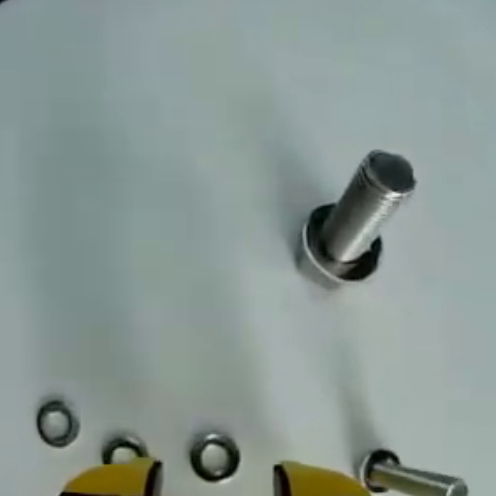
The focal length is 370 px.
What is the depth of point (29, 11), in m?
0.24
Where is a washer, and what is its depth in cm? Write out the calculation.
Position in the image: (210, 440)
Endpoints: (190, 457), (240, 457)
Size in pixels = 240 - 190 = 50 px
Real size: about 1.9 cm
Depth = focal length * real size / size in pixels = 370 * 1.9 / 50 = 14.1 cm
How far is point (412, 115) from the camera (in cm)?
19.2
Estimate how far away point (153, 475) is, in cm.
9.3
